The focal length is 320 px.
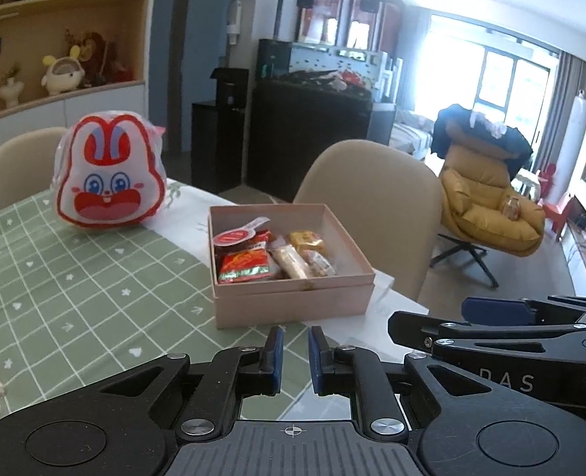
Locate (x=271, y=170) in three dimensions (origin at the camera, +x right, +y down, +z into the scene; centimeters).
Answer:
(-16.9, -54.0, 253.4)

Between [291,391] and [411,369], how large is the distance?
0.26 meters

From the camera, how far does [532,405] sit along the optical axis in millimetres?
53

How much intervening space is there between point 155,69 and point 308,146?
1.95m

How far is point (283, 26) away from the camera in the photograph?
2.23 meters

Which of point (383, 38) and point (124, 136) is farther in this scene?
point (383, 38)

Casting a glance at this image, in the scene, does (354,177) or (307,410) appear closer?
(307,410)

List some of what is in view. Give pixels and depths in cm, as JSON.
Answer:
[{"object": "desk", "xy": [76, 282], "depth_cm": 39.4}, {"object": "bunny bag", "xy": [110, 179], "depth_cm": 47.3}]

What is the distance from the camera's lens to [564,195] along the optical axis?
9.530 feet

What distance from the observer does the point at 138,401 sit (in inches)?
2.46

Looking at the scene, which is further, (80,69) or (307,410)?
(80,69)

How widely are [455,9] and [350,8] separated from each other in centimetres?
175.9

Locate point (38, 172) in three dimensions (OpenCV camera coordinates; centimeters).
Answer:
(-81.4, -22.5, 78.2)

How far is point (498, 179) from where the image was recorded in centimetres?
192.0

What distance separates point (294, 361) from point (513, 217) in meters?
1.89

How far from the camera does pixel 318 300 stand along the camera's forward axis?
38.3 cm

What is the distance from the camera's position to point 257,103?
234.5 centimetres

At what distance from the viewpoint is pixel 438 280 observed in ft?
6.16
